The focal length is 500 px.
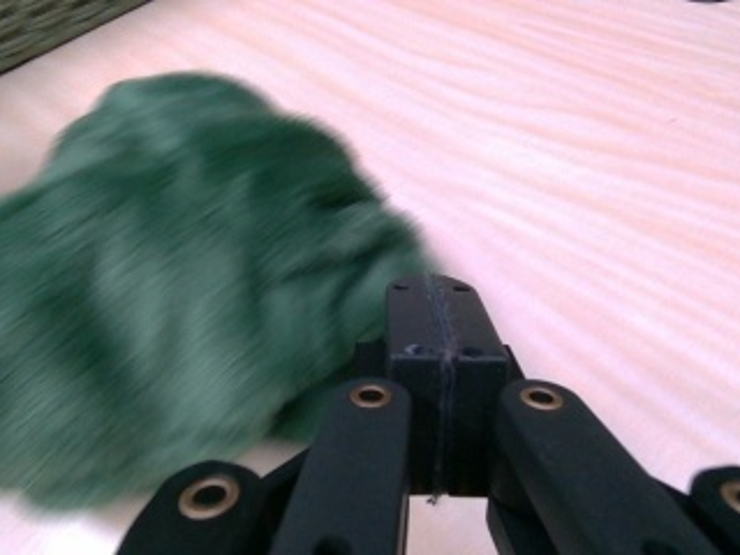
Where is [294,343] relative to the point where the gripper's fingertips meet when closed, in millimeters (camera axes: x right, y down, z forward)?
(-30, 11, 21)

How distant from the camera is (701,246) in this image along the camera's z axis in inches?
7.35

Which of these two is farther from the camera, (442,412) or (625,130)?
(625,130)

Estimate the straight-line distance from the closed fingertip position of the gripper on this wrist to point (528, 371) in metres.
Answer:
0.073

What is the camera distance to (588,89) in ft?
0.808

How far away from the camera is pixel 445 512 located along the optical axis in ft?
0.471

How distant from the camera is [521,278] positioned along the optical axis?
18.8cm

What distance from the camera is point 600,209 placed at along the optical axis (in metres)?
0.202

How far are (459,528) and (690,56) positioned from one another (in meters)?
0.255

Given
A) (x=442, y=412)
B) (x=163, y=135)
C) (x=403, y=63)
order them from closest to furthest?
(x=442, y=412) → (x=163, y=135) → (x=403, y=63)

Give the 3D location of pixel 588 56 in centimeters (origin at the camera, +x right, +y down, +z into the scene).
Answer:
(11.5, -11.6, 26.2)

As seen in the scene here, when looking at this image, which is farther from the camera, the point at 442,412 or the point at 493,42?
the point at 493,42

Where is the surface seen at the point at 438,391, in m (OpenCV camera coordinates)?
(0.010, 0.017, 0.077)

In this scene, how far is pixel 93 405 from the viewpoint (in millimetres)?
126

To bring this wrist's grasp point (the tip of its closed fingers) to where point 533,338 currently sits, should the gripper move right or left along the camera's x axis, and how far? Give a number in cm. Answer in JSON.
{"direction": "right", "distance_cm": 4.6}

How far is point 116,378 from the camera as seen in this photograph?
12.8 cm

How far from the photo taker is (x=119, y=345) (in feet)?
0.424

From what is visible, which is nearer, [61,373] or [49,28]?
[61,373]

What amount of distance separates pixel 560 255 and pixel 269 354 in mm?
120

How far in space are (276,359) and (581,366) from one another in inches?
3.98

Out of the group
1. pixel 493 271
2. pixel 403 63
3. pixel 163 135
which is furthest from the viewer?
pixel 403 63

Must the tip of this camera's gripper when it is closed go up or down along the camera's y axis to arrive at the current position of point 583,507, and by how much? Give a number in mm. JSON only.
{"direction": "down", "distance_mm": 17}

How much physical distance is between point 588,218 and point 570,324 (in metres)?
0.051

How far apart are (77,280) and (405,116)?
0.563 ft

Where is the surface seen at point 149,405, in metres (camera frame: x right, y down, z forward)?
(-0.057, 0.033, 0.129)

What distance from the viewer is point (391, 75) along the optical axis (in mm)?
271

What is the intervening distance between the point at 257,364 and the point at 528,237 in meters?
0.121
